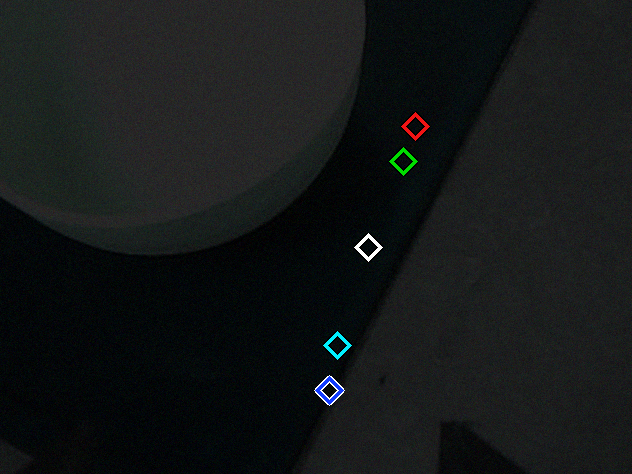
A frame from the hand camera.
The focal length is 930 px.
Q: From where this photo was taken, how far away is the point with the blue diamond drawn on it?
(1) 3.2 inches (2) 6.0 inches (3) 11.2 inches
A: 3
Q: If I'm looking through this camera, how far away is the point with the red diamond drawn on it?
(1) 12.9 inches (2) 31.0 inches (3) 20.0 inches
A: 1
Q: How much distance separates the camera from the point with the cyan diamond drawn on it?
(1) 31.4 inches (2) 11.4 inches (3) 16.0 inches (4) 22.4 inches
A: 2
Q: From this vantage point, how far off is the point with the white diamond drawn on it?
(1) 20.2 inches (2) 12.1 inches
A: 2
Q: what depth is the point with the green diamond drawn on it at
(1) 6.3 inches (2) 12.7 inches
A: 2
